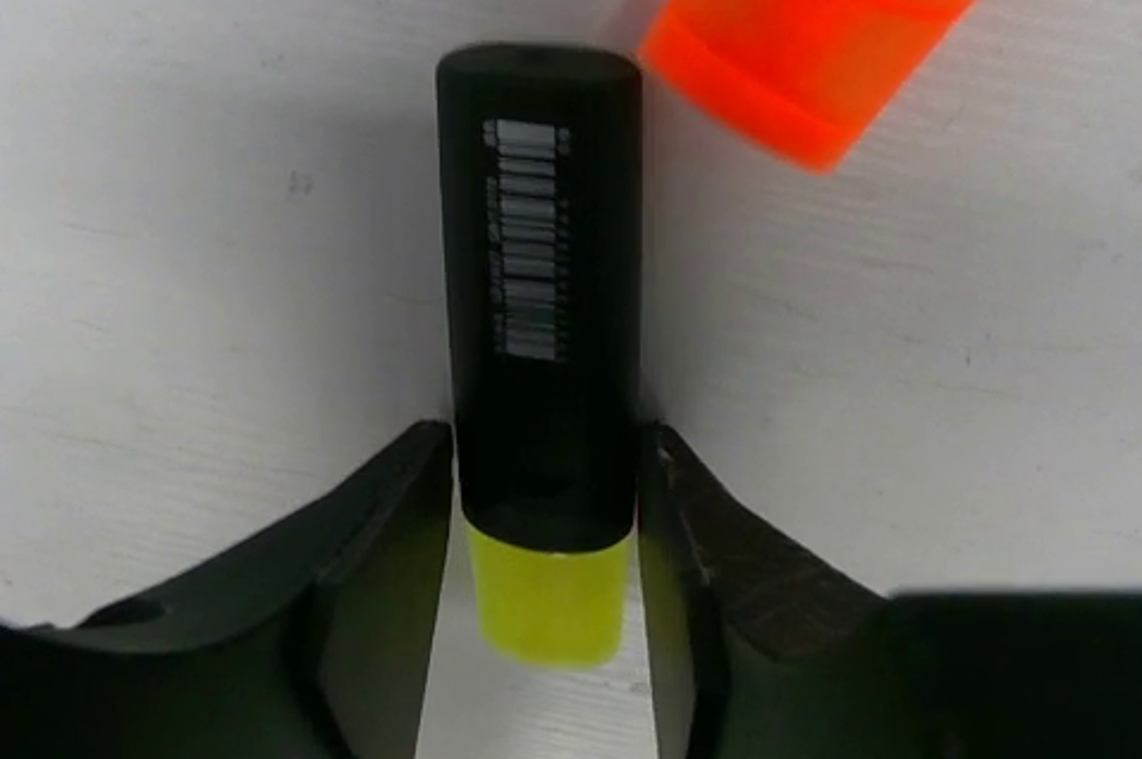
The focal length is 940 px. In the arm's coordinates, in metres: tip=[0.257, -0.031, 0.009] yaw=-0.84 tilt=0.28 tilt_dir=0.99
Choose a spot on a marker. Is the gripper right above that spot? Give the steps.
Marker: pixel (536, 120)
Going straight down, the gripper lands at: (540, 443)
Offset right in the picture ≈ 0.002 m
Offset up in the picture ≈ 0.059 m
Picture right, in the arm's axes = (cos(yaw), sin(yaw)) = (cos(-0.84), sin(-0.84)) = (0.667, -0.745)
Picture up, in the arm's axes = (-sin(yaw), cos(yaw)) = (0.745, 0.667)
Move = offset right · picture right + offset up · picture up = 0.002 · (0.667, -0.745) + 0.059 · (0.745, 0.667) = (0.045, 0.038) m
Goal = tip + move = (0.257, -0.031) + (0.045, 0.038) = (0.302, 0.007) m
Length of the move = √(0.045² + 0.038²) = 0.059 m
Lined up (within 0.02 m)? 0.059 ≥ 0.02, so no
